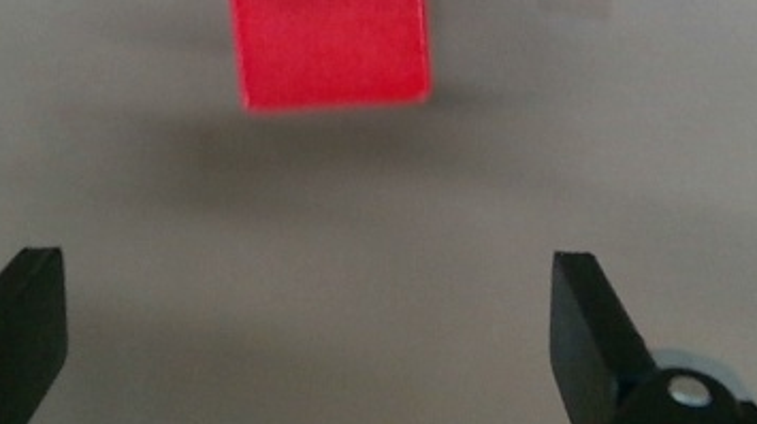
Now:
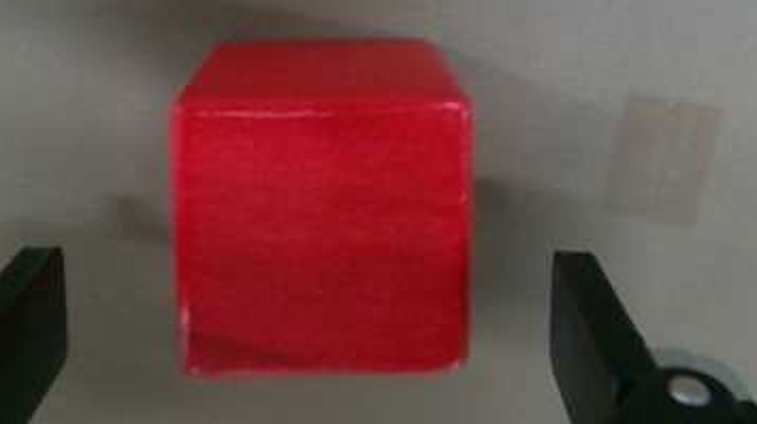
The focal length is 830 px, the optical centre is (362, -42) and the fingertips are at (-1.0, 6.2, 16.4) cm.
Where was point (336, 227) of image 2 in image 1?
[335, 8]
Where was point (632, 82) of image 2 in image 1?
out of view
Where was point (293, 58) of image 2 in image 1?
out of view
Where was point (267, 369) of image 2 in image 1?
[297, 105]
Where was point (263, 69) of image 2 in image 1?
out of view
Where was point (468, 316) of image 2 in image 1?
[427, 64]
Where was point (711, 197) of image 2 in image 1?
out of view
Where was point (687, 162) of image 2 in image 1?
out of view
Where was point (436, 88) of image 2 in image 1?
out of view
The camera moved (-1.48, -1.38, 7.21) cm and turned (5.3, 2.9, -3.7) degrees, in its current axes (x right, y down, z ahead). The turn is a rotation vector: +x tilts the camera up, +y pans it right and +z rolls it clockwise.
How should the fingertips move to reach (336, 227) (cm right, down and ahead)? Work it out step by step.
Same point in image 1: (335, 8)
Lens distortion: small
Without the rotation = (335, 8) rotated by (-5.3, -2.9, 3.7) degrees = (287, 83)
Disparity in y = 83 − 227 = -144 px
Pixels from centre = 83 − (-42) = 125 px
Depth = (focal length × move down − pixels from centre × move ahead) / disparity = (830 × (-1.38) − 125 × 7.21) / (-144) = (-1145.4 − 901.25) / (-144) = -2046.65 / (-144) = 14.2 cm
Right of the camera = (x − centre x) × depth / focal length = (336 − 362) × 14.2 / 830 = -0.4 cm
Down from the camera = (y − centre y) × depth / focal length = (227 − (-42)) × 14.2 / 830 = 4.6 cm
Offset = (right, down, depth) − fingertips = (-0.4, 4.6, 14.2) − (-1.0, 6.2, 16.4) = (0.6, -1.6, -2.2) cm
Would closing now pinch that exact spot? maybe
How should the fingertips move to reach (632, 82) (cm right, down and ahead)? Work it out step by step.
Same point in image 1: out of view, so can't triangulate
Depth ≈ 19.0 cm
Right of the camera = (x − centre x) × depth / focal length = (632 − 362) × 19.0 / 830 = 6.2 cm
Down from the camera = (y − centre y) × depth / focal length = (82 − (-42)) × 19.0 / 830 = 2.8 cm
Offset = (right, down, depth) − fingertips = (6.2, 2.8, 19.0) − (-1.0, 6.2, 16.4) = (7.2, -3.4, 2.6) cm
Would closing now pinch that exact spot? no
